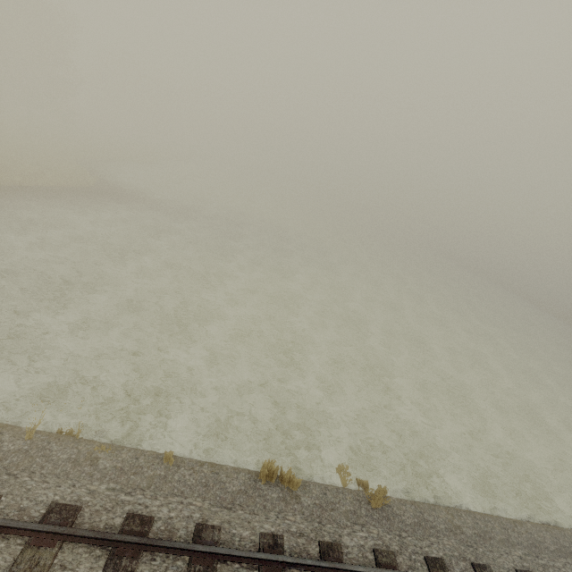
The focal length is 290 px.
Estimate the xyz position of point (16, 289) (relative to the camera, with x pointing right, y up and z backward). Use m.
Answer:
(-10.99, -0.13, -11.66)

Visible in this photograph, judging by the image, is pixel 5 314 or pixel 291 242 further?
pixel 291 242

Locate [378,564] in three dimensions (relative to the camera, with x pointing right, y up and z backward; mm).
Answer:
(2115, -6365, -6539)

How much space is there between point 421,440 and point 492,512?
9.99 ft

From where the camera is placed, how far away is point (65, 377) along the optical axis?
9.27 m

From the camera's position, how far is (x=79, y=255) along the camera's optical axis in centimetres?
1537

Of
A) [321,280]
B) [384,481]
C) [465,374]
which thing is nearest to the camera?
[384,481]

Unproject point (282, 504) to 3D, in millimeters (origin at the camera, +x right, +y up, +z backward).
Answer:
(-78, -5465, -7152)

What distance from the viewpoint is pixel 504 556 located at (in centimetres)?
784

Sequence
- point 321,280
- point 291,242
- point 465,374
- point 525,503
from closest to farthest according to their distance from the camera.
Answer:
point 525,503
point 465,374
point 321,280
point 291,242

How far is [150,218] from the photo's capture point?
76.8ft

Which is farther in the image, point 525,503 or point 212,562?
point 525,503

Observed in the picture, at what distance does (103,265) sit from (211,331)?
278 inches

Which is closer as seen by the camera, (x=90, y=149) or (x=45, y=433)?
(x=45, y=433)

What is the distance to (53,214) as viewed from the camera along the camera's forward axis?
18078 mm

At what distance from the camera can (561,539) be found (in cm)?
916

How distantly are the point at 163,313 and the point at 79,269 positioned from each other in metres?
4.89

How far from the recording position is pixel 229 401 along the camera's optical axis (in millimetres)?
10758

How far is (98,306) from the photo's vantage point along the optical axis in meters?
12.6

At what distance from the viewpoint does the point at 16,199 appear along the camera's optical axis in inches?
709
